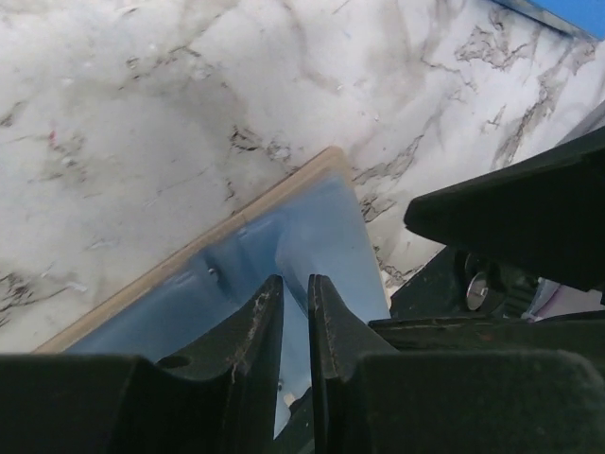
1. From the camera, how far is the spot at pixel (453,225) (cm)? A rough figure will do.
Relative to the camera, the spot at pixel (453,225) sits at a depth of 15 cm.
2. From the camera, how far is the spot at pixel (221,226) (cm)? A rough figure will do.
Relative to the camera, the spot at pixel (221,226) sits at a depth of 16 cm.
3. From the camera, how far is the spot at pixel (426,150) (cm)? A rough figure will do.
Relative to the camera, the spot at pixel (426,150) sits at a depth of 24 cm.
